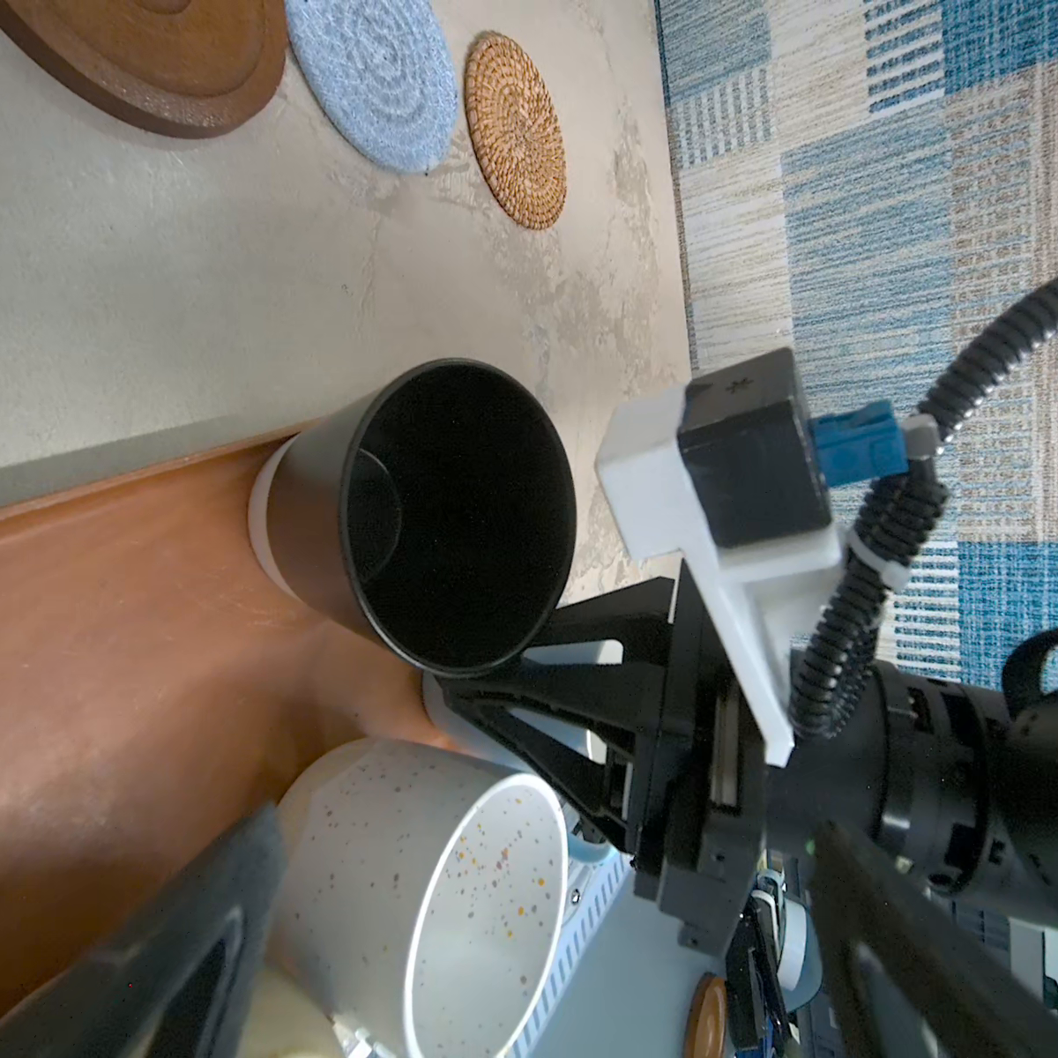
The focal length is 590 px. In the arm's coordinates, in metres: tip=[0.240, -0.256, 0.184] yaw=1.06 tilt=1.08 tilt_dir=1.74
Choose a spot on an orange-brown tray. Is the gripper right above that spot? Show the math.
Orange-brown tray: pixel (4, 642)
Going straight down, the gripper lands at: (93, 723)
Offset right in the image: about -0.023 m
Offset up in the image: about 0.025 m
Image right, in the arm's axes = (cos(yaw), sin(yaw)) = (cos(1.06), sin(1.06)) = (0.489, 0.872)
Image up, in the arm's axes = (-sin(yaw), cos(yaw)) = (-0.872, 0.489)
Move = offset right * image right + offset up * image up = -0.023 * (0.489, 0.872) + 0.025 * (-0.872, 0.489) = (-0.033, -0.008) m
Target = tip + move = (0.240, -0.256) + (-0.033, -0.008) = (0.207, -0.264) m
Distance to move = sqrt((-0.033)^2 + (-0.008)^2) = 0.034 m
Lined up (within 0.02 m)? 0.034 >= 0.02, so no
